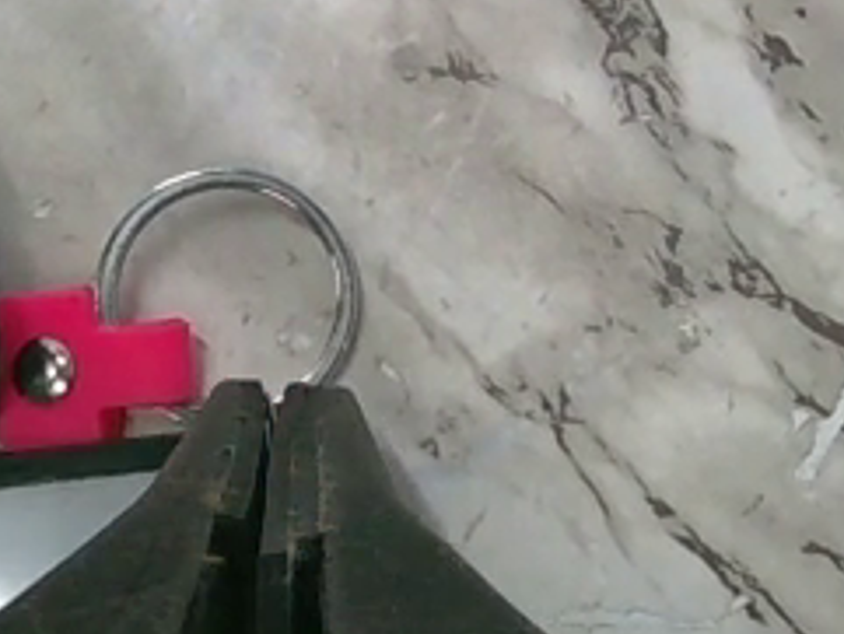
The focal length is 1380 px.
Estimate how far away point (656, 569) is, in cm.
14.7
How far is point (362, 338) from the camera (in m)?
0.16
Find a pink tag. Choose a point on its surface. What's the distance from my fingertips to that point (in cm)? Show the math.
Where the fingertips would meet: at (279, 410), depth ≈ 14.9 cm
Pink tag: at (113, 366), depth ≈ 15.7 cm
Forward = object depth - fingertip depth = 15.7 - 14.9 = 0.8 cm
Right of the fingertips ≈ -1.9 cm
Down from the fingertips ≈ -0.4 cm
Total distance = √(forward² + right² + down²) = √(0.8² + (-1.9)² + (-0.4)²) = 2.1 cm
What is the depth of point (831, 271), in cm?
15.0
